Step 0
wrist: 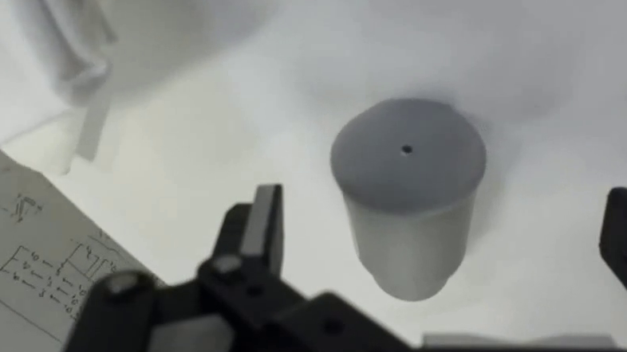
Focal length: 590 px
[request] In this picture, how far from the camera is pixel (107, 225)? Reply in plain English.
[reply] Somewhere near 313 mm.
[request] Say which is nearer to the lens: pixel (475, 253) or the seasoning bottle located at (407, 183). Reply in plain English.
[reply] The seasoning bottle located at (407, 183) is the nearer one.
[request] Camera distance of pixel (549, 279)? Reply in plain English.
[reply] The camera is 234 mm from pixel (549, 279).
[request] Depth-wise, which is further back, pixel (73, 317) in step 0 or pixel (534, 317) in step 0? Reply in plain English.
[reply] Pixel (73, 317) in step 0 is deeper.
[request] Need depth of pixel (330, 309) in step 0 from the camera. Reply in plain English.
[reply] That's 97 mm.
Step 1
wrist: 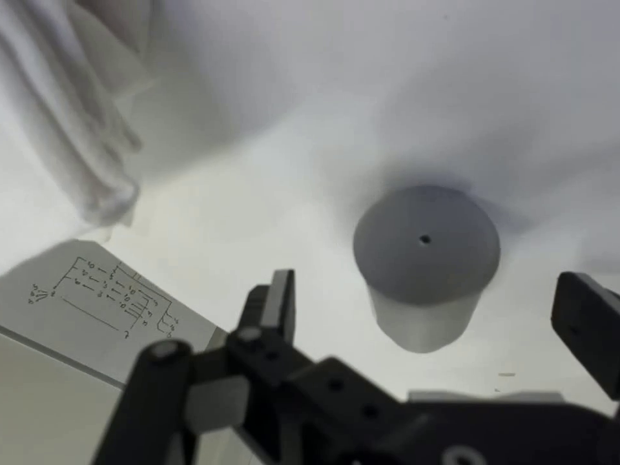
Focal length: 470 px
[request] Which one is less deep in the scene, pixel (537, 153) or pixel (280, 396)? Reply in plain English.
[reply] Pixel (280, 396) is in front.
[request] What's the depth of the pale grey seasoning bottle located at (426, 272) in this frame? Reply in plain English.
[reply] Roughly 144 mm.
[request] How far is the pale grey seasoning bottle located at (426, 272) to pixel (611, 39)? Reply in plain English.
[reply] Around 77 mm, point to point.
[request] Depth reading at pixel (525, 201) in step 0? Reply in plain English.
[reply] I'd say 208 mm.
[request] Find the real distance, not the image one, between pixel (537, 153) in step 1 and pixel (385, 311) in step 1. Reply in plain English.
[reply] Best guess: 69 mm.
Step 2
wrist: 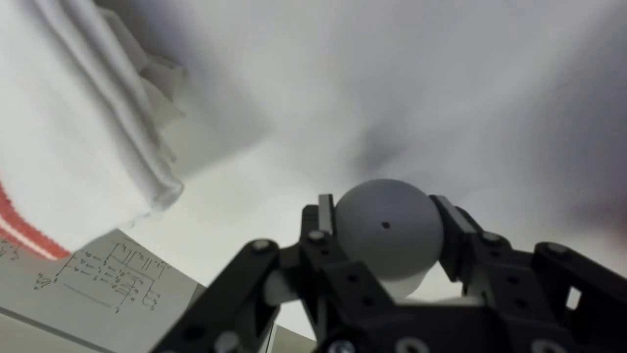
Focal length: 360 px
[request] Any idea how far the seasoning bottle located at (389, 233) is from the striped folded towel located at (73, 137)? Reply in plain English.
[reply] Around 130 mm.
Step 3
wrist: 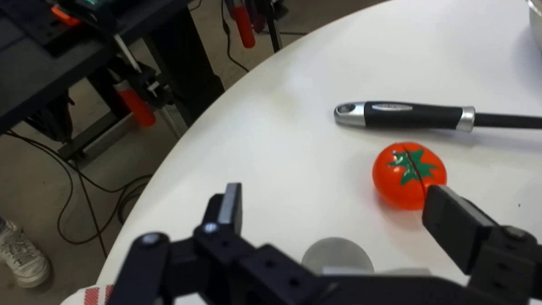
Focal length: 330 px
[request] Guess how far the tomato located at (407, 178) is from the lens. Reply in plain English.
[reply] 265 mm, roughly.
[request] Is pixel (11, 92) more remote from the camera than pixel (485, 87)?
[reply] nope
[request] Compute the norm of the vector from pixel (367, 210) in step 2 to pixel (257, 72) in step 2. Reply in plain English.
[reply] Roughly 80 mm in a straight line.
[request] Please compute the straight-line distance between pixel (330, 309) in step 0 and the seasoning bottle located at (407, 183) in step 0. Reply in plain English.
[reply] That's roughly 75 mm.
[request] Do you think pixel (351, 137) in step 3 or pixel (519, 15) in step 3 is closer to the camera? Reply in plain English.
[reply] It's pixel (351, 137) in step 3.
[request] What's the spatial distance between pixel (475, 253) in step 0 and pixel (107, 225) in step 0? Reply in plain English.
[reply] 189 mm
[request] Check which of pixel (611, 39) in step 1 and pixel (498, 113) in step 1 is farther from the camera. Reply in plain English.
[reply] I think pixel (498, 113) in step 1.
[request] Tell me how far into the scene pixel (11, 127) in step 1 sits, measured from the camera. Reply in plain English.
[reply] 113 mm or so.
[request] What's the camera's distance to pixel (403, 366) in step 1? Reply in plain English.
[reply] Roughly 292 mm from the viewpoint.
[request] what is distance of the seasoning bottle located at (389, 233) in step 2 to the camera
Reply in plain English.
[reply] Depth: 154 mm.
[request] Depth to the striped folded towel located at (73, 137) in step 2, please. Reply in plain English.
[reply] The depth is 135 mm.
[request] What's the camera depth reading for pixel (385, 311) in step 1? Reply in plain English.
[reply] That's 160 mm.
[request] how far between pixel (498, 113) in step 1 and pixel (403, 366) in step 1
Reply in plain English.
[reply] It comes to 198 mm.
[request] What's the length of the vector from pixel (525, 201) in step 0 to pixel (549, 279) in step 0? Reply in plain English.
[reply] Approximately 46 mm.
